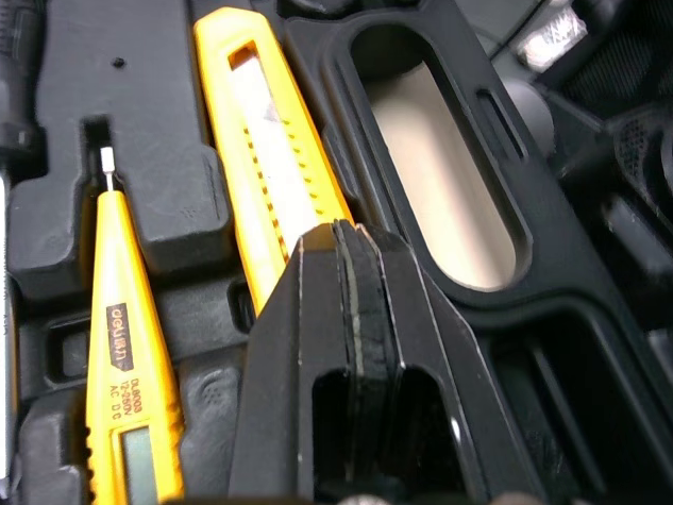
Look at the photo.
does the camera sit more than 200mm from the spot at pixel x=68, y=44
(yes/no)
Answer:
no
does the camera sit more than 40mm from the spot at pixel x=622, y=316
(yes/no)
Answer:
yes
does the camera sit more than 180mm from the spot at pixel x=3, y=102
(yes/no)
Answer:
no
does the camera sit more than 180mm from the spot at pixel x=634, y=391
(yes/no)
Answer:
no
does the camera sit more than 230mm from the spot at pixel x=224, y=101
(yes/no)
Answer:
no
does the camera sit more than 72mm from the spot at pixel x=162, y=280
(yes/no)
Answer:
yes
Depth to the spot at pixel x=40, y=56, please. In mm, please. No need to be exact.
Answer:
113
